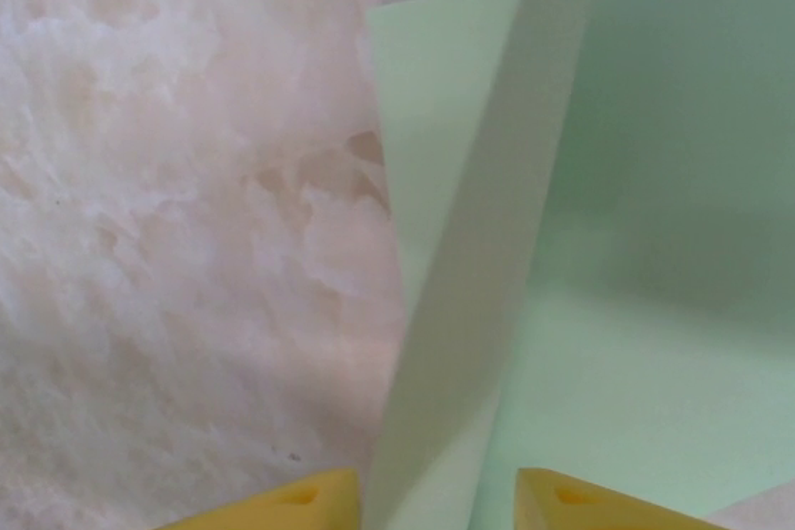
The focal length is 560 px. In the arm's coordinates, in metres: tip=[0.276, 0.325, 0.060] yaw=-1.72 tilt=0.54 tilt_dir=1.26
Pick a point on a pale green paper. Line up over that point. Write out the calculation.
Pale green paper: at (667, 376)
Spot straight below the gripper: (543, 367)
Gap right in the image ≈ 0.028 m
Gap up in the image ≈ 0.005 m
Image right, in the arm's axes = (cos(yaw), sin(yaw)) = (cos(-1.72), sin(-1.72)) = (-0.149, -0.989)
Image up, in the arm's axes = (-sin(yaw), cos(yaw)) = (0.989, -0.149)
Move = gap right · image right + gap up · image up = 0.028 · (-0.149, -0.989) + 0.005 · (0.989, -0.149) = (0.001, -0.028) m
Goal = tip + move = (0.276, 0.325) + (0.001, -0.028) = (0.277, 0.297) m
Distance to move = √(0.001² + (-0.028)²) = 0.028 m
Already lined up (within 0.02 m)? 0.028 ≥ 0.02, so no
